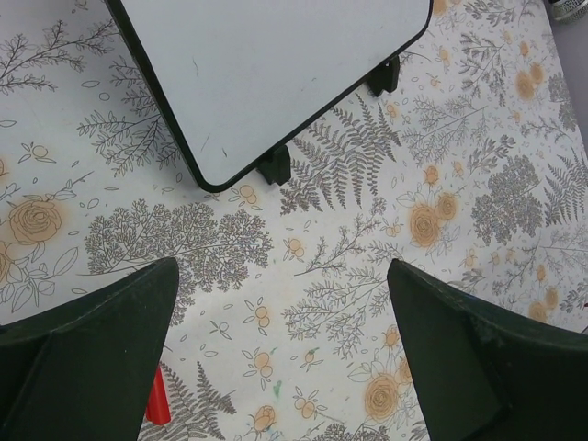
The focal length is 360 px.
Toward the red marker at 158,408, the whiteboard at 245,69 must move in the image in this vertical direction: down.
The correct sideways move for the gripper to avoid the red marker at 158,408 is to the right.
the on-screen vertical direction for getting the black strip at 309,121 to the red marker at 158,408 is down
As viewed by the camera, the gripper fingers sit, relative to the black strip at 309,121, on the left.
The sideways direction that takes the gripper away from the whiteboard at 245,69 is right.
